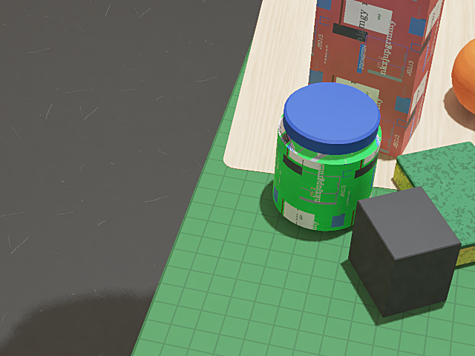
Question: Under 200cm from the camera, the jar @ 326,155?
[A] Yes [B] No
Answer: A

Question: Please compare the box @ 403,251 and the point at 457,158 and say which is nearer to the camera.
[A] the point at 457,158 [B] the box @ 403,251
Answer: B

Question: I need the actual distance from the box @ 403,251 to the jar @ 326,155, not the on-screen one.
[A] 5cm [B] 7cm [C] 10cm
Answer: C

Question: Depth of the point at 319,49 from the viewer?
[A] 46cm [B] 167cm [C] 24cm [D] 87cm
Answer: D

